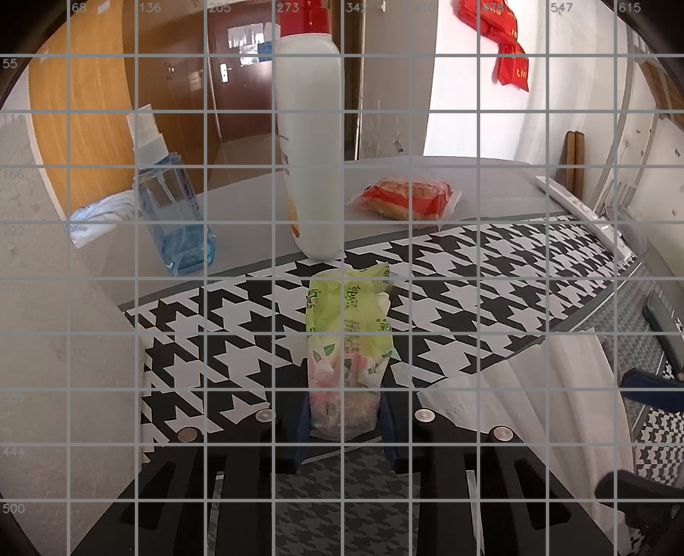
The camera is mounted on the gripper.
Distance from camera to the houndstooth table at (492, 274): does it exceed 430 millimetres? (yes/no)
no
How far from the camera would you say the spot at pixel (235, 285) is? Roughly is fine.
166 millimetres
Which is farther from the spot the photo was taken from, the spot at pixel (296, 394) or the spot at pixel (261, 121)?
the spot at pixel (261, 121)
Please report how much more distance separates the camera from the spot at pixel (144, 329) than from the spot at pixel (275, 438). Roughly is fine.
71 millimetres
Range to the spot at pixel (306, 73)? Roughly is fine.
90 millimetres
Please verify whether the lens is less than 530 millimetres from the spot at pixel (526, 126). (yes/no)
no
